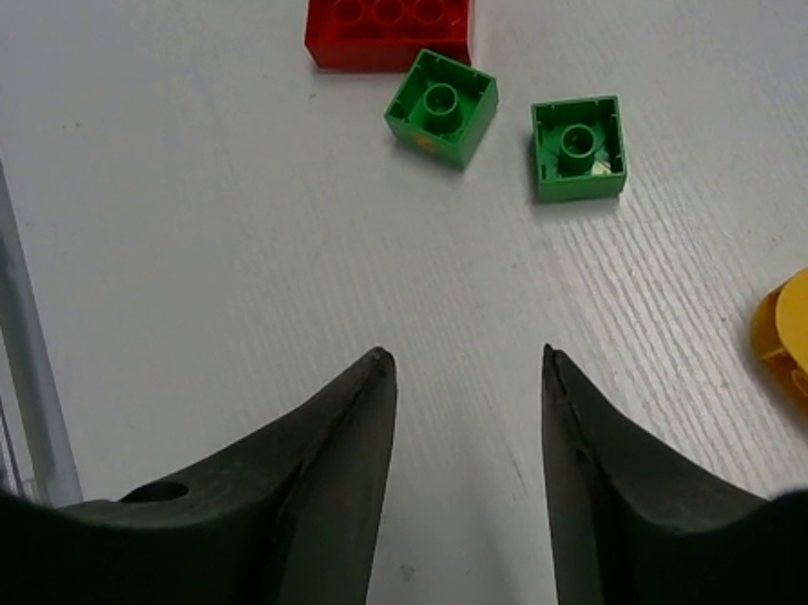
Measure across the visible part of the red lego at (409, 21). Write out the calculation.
Physical span ≈ 6.5 cm
Opposite edges: (307, 21), (471, 21)
Apparent span = 471 - 307 = 164 px
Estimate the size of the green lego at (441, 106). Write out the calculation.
Physical span ≈ 3.6 cm
Opposite edges: (401, 86), (485, 128)
Apparent span = √((485 - 401)² + (128 - 86)²) = 94 px
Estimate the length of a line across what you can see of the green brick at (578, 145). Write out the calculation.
Physical span ≈ 3.6 cm
Opposite edges: (575, 101), (583, 198)
Apparent span = √((583 - 575)² + (198 - 101)²) = 97 px
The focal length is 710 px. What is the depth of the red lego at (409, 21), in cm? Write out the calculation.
Depth = focal length · physical span / apparent span = 710 · 6.5 / 164 = 28.1 cm
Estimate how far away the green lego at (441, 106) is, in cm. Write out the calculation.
Depth = focal length · physical span / apparent span = 710 · 3.6 / 94 = 27.2 cm
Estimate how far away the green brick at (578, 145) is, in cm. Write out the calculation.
Depth = focal length · physical span / apparent span = 710 · 3.6 / 97 = 26.4 cm
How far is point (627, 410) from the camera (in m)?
0.256
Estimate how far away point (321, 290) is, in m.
0.275
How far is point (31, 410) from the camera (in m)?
0.291
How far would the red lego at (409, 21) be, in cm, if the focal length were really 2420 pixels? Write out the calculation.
Depth = focal length · physical span / apparent span = 2420 · 6.5 / 164 = 95.9 cm
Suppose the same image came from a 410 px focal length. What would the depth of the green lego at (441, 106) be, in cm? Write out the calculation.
Depth = focal length · physical span / apparent span = 410 · 3.6 / 94 = 15.7 cm
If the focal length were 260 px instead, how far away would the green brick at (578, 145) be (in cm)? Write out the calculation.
Depth = focal length · physical span / apparent span = 260 · 3.6 / 97 = 9.6 cm
